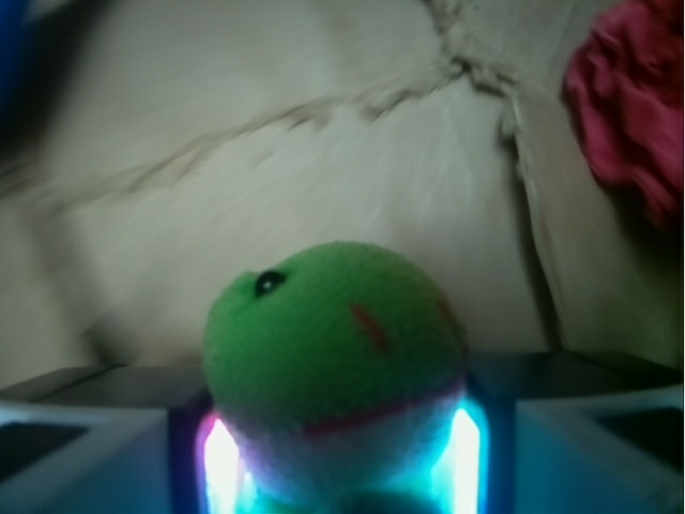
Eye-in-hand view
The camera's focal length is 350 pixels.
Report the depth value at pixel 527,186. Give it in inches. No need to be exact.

3 inches

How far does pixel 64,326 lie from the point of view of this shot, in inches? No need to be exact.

3 inches

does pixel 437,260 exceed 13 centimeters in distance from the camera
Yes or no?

no

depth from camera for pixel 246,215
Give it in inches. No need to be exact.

3 inches

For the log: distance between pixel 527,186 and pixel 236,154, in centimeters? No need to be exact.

7 centimeters

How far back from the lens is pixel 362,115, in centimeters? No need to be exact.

8 centimeters

